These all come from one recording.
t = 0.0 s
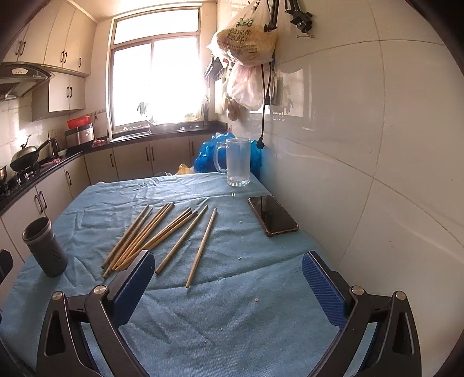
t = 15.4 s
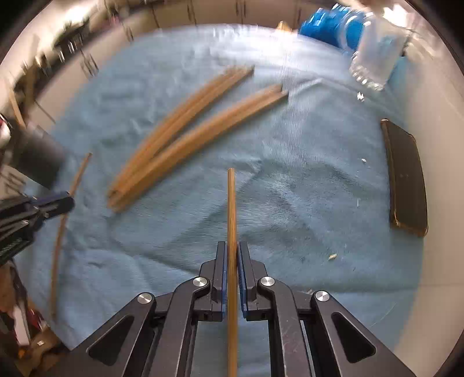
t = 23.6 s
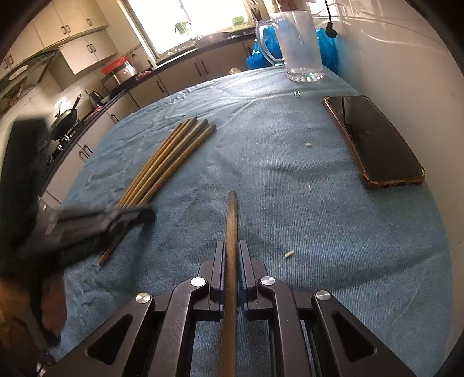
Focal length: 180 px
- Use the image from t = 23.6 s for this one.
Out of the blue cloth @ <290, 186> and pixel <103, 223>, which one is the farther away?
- the blue cloth @ <290, 186>
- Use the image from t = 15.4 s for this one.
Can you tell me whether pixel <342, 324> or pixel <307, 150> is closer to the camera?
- pixel <342, 324>
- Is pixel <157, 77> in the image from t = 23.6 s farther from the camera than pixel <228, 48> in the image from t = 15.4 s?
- yes
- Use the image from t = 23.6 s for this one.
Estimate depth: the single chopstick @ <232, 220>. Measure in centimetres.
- 13.8cm
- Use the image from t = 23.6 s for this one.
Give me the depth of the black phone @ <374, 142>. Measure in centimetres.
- 12.9cm
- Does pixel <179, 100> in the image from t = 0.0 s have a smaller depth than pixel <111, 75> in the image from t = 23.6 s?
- no
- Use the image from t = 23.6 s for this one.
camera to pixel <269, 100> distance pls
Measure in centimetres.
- 24.5cm
